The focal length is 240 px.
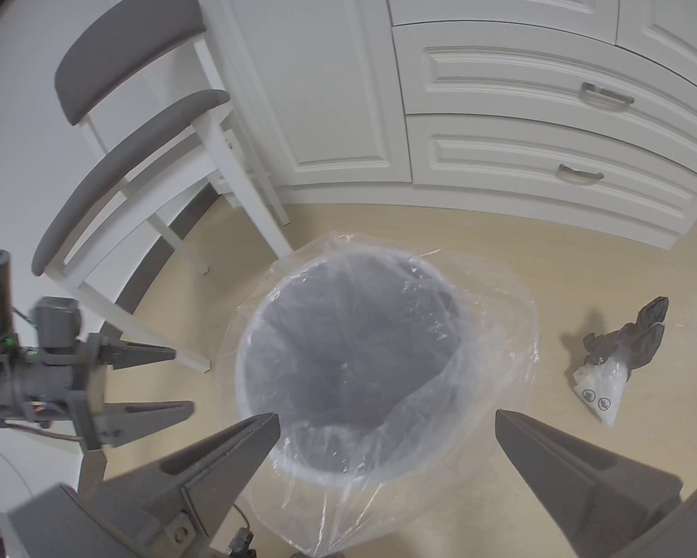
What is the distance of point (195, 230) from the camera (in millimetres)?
1009

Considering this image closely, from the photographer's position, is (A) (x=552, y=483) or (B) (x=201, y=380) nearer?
(A) (x=552, y=483)

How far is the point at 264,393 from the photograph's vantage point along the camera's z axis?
21.4 centimetres

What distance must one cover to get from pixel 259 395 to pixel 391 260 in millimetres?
187

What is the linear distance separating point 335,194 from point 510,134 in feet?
1.672

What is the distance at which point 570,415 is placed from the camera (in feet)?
0.820

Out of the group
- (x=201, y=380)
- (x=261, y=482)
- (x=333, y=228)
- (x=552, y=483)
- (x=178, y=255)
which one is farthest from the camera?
(x=178, y=255)

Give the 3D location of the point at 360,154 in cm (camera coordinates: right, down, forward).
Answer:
(2.4, -32.0, 57.8)

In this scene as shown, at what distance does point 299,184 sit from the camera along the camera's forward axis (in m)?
0.756

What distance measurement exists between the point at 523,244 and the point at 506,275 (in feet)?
0.367

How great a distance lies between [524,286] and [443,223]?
264mm

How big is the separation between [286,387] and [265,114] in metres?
0.662

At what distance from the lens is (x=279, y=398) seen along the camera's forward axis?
8.80 inches

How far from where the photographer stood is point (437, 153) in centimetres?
49.2

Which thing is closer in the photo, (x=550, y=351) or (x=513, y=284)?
(x=550, y=351)

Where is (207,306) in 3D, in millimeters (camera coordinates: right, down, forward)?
(-426, 74, 666)

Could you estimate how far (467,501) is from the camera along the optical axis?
0.238m

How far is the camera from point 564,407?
26.2 centimetres

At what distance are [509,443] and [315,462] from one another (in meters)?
0.151

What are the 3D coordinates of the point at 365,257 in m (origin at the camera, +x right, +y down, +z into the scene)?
(0.018, -0.024, 0.254)

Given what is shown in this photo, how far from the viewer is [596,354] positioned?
23.8cm

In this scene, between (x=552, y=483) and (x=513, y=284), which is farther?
(x=513, y=284)

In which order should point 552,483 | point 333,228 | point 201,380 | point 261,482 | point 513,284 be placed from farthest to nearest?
point 333,228, point 201,380, point 513,284, point 261,482, point 552,483
